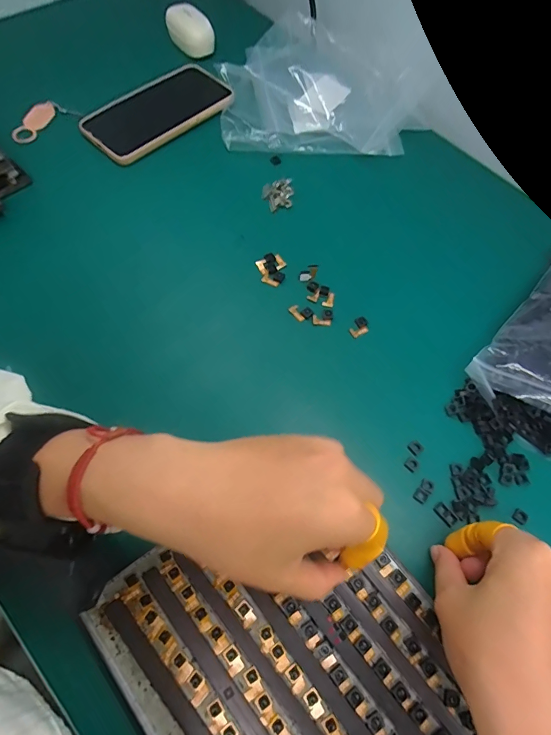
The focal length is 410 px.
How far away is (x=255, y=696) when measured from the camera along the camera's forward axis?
0.230 m

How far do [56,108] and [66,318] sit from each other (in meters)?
0.223

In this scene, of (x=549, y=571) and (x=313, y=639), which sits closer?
(x=549, y=571)

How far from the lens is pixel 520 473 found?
0.980 feet

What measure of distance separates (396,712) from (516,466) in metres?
0.188

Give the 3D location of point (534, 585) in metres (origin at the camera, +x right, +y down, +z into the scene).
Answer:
(0.125, 0.106, 0.185)

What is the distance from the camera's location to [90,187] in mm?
449

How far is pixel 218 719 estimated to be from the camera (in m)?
0.225

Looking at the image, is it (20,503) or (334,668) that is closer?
(20,503)

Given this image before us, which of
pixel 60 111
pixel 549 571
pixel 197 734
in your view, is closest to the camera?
pixel 549 571

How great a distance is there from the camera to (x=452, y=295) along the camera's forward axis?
38.4 centimetres

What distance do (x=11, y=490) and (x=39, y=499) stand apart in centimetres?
1.4

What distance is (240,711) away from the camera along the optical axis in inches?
8.93

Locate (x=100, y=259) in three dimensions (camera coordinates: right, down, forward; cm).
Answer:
(-19.5, -11.9, 48.0)

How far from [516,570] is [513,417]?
158 mm

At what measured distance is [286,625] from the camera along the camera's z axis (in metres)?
0.249

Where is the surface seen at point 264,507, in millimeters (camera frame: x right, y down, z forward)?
(-5, 63, 178)

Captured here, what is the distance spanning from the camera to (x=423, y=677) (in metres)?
0.236

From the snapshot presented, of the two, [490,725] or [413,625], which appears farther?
[413,625]

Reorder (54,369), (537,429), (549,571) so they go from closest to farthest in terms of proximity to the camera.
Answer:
1. (549,571)
2. (537,429)
3. (54,369)

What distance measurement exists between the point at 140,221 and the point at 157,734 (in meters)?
0.468

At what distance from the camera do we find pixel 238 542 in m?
0.179

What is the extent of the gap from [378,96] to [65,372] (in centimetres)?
49.8
